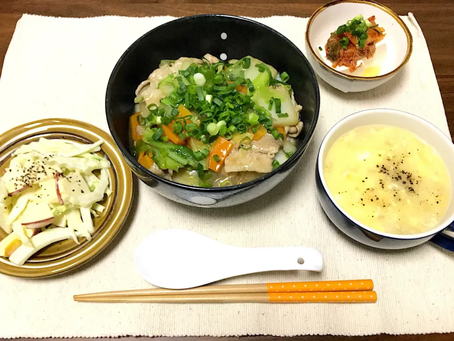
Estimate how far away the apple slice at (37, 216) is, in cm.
33.0
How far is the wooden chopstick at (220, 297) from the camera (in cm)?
32.6
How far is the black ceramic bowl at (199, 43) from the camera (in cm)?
36.5
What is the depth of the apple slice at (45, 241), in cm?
33.1
